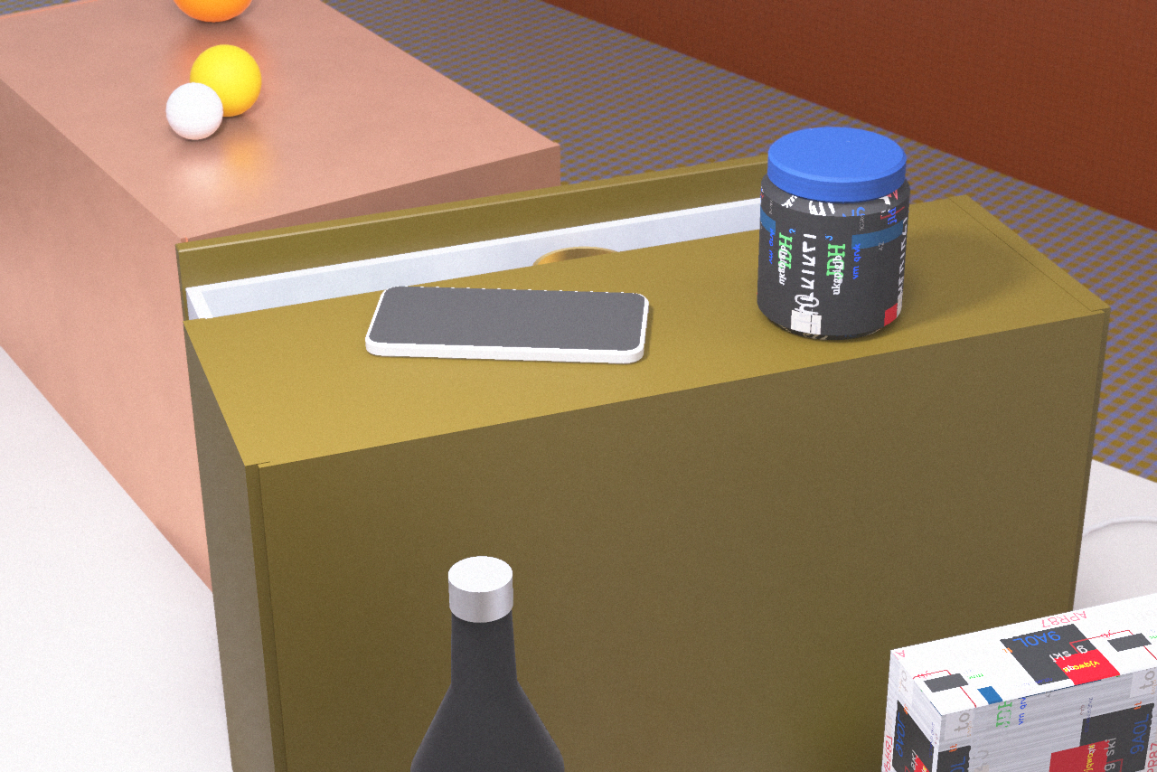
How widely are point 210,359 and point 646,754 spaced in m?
0.337

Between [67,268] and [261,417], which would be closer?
[261,417]

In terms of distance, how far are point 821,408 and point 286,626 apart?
0.308 m

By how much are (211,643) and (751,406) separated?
0.501 meters

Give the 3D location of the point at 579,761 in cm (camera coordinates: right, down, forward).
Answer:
(0.1, 21.3, 121.3)

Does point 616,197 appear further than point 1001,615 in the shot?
Yes

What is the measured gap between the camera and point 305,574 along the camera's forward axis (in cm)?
109.1

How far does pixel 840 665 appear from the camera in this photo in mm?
1247

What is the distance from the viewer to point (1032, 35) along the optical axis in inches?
170.62

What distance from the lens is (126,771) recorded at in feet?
4.409

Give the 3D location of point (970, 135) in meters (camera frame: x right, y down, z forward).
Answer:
(0.835, -0.535, 4.549)

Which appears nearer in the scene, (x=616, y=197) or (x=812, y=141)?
(x=812, y=141)

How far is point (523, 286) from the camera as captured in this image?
1.228 meters

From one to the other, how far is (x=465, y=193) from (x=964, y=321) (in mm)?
422

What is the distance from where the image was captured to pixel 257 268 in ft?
4.367

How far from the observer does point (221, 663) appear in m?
1.297

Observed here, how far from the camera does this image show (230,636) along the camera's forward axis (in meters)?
1.234

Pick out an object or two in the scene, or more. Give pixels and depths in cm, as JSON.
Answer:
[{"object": "jar", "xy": [832, 232], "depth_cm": 112.9}]
